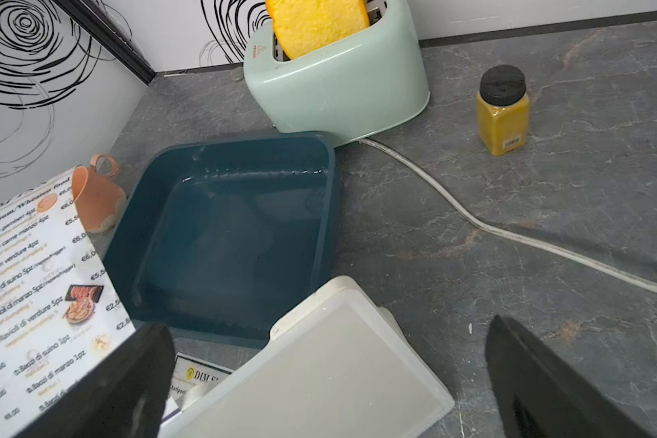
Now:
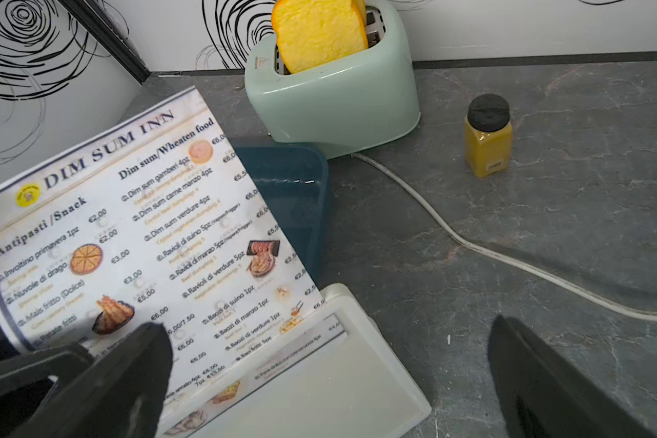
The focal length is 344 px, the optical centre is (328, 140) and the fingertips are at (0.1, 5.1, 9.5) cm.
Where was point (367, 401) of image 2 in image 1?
[384, 398]
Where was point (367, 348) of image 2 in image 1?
[381, 344]
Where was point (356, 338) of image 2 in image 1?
[367, 333]
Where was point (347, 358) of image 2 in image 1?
[360, 355]
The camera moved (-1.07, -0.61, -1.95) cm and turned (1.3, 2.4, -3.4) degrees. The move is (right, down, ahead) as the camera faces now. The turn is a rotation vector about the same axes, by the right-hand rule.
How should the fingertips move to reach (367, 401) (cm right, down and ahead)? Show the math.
Match in image 1: (384, 398)
Lens distortion: small, but non-square pixels can throw off triangulation
Estimated depth ≈ 28.6 cm
Right of the camera ≈ 3.2 cm
Down from the camera ≈ 20.2 cm
Offset = (right, down, depth) - fingertips = (3.2, 20.2, 28.6) - (0.1, 5.1, 9.5) = (3.1, 15.1, 19.1) cm
If I closed now, would that point be between the fingertips? no
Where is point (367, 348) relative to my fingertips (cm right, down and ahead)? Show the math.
Match in image 1: (381, 344)
Lens distortion: small
Without the rotation = (381, 344) rotated by (-1.3, -2.4, 3.4) degrees = (354, 356)
Shift in x = 354 - 367 = -13 px
Pixels from centre = 354 - 328 = 26 px
Depth = (focal length · move right - pixels from centre · move ahead) / shift = (344 · (-1.07) - 26 · (-1.95)) / (-13) = (-368.08 - (-50.7)) / (-13) = -317.38 / (-13) = 24.4 cm
Right of the camera ≈ 2.8 cm
Down from the camera ≈ 13.8 cm
Offset = (right, down, depth) - fingertips = (2.8, 13.8, 24.4) - (0.1, 5.1, 9.5) = (2.7, 8.7, 14.9) cm
If I closed now, would that point be between the fingertips? no
